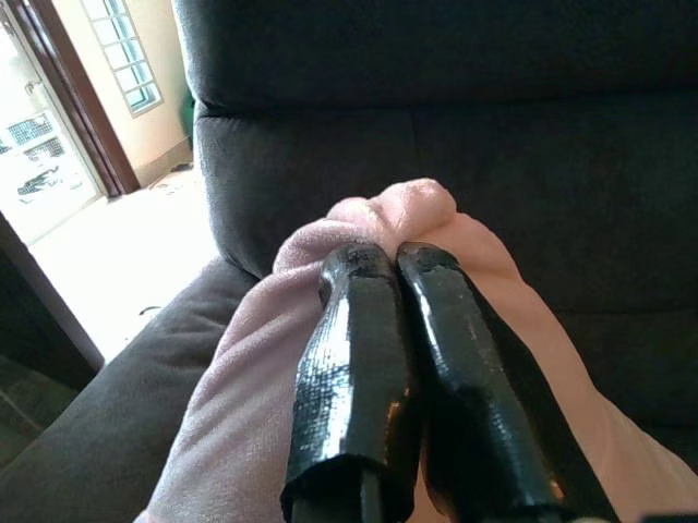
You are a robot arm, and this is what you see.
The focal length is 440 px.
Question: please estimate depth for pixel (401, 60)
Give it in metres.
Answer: The estimated depth of pixel (401, 60) from the camera is 0.375m.

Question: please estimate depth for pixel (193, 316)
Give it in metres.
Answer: The estimated depth of pixel (193, 316) from the camera is 0.493m.

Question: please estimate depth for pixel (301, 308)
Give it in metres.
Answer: The estimated depth of pixel (301, 308) from the camera is 0.114m.

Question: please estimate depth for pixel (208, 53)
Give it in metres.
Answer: The estimated depth of pixel (208, 53) from the camera is 0.437m.

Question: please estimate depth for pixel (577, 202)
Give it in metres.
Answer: The estimated depth of pixel (577, 202) from the camera is 0.377m.

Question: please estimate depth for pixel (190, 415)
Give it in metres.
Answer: The estimated depth of pixel (190, 415) from the camera is 0.115m.

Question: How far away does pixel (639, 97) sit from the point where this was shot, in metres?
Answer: In camera coordinates, pixel (639, 97) has a depth of 0.353m.

